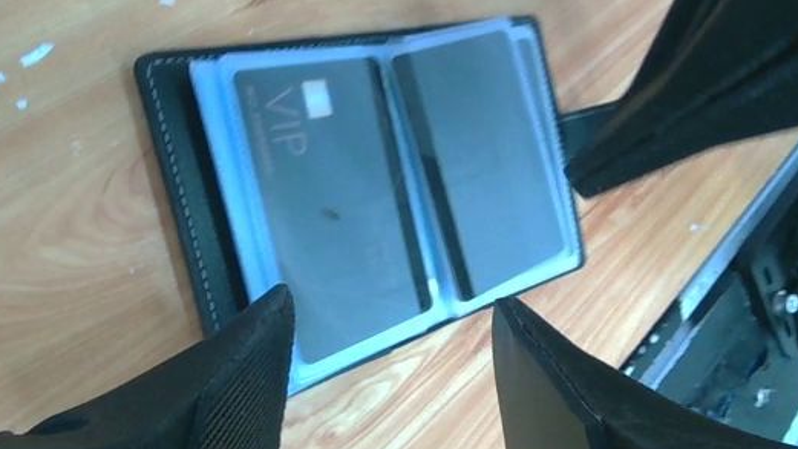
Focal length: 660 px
**Question:** Is the gripper pointing at the grey credit card at (320, 134) with an error of at most 2in? Answer yes or no.
**Answer:** yes

**Question:** the spot where the card holder at (360, 149) is: what camera-relative move (left/right, up/down, forward/back) gets the grey credit card at (320, 134) there?
**Answer:** right 0.4in; down 0.1in; forward 0.4in

